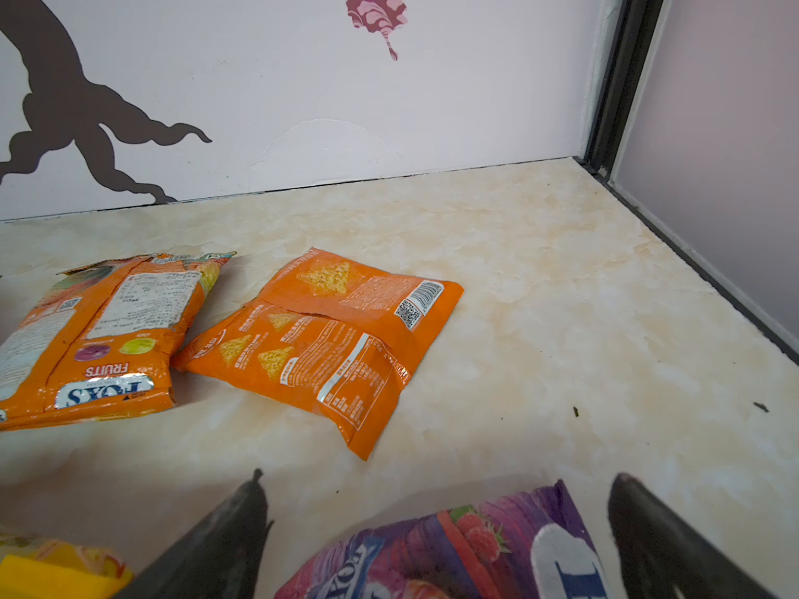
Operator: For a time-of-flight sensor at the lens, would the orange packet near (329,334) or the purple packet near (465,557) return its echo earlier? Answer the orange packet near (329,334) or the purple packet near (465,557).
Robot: the purple packet
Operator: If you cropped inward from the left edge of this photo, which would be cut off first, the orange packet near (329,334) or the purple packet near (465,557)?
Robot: the orange packet
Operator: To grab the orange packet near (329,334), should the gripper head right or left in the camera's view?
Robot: left
